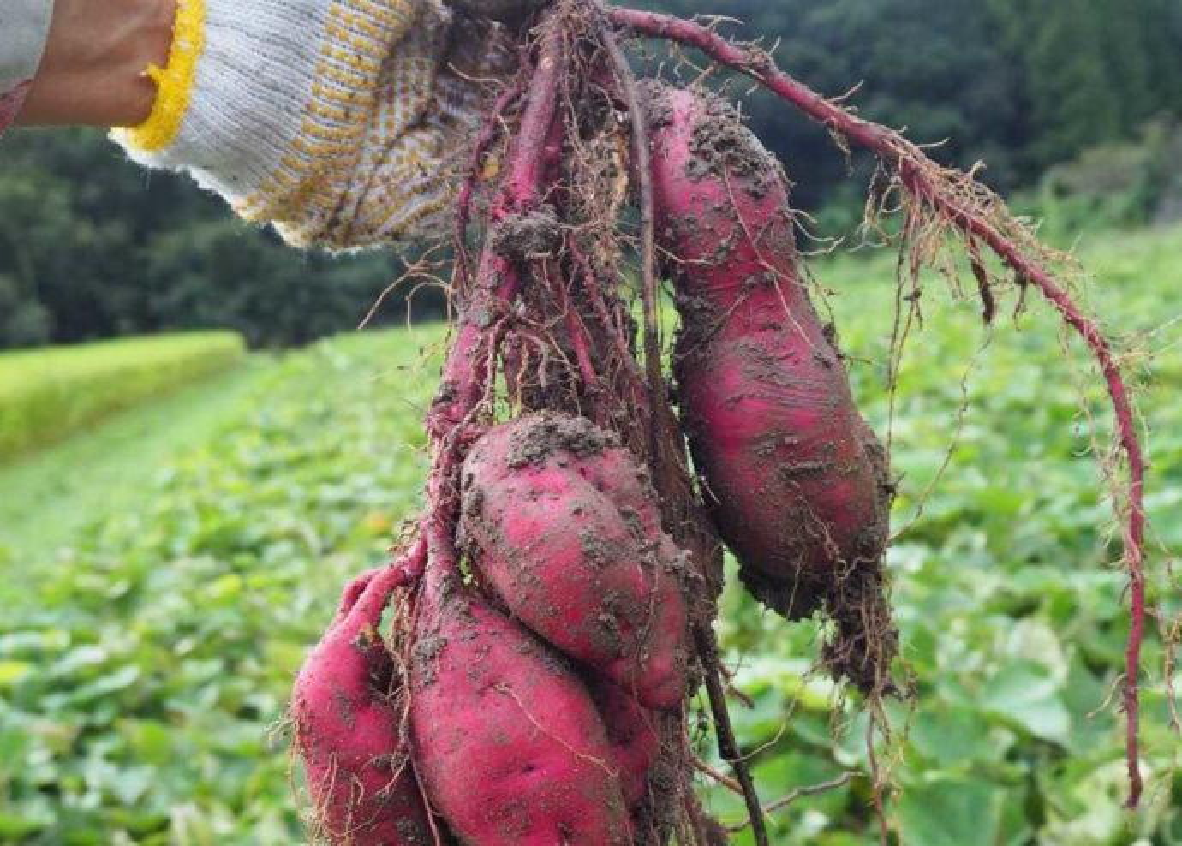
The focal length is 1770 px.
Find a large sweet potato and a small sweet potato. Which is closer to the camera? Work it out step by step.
Large sweet potato: at (763, 365), depth ≈ 70.6 cm
Small sweet potato: at (578, 550), depth ≈ 60.2 cm
Comparison: 60.2 < 70.6
Closer: small sweet potato
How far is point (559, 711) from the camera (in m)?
0.61
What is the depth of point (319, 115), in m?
0.79
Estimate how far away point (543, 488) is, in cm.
60.9
